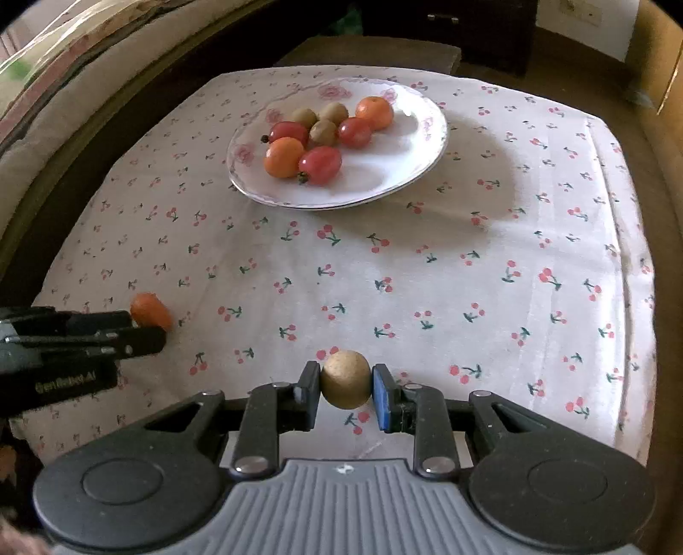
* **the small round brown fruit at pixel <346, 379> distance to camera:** 13.3 cm
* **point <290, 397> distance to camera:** 10.3 cm
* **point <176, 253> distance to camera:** 24.6 cm
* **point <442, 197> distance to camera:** 22.8 cm
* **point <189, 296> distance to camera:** 22.5 cm
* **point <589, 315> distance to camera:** 17.0 cm
